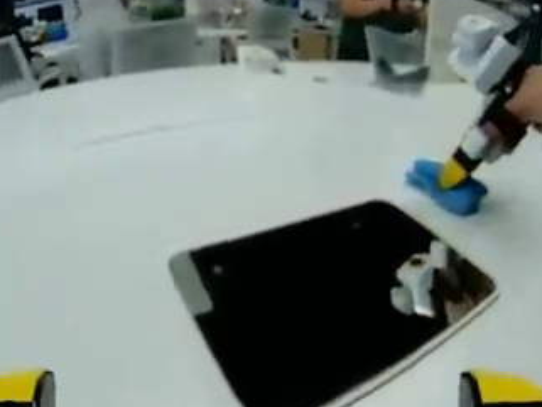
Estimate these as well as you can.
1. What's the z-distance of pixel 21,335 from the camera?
19.0cm
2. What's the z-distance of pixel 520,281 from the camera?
26.4cm
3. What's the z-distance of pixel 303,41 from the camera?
447.5cm
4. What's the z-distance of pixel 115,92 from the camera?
80.9cm
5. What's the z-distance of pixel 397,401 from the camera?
17.3cm
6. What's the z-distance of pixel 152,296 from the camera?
23.8cm
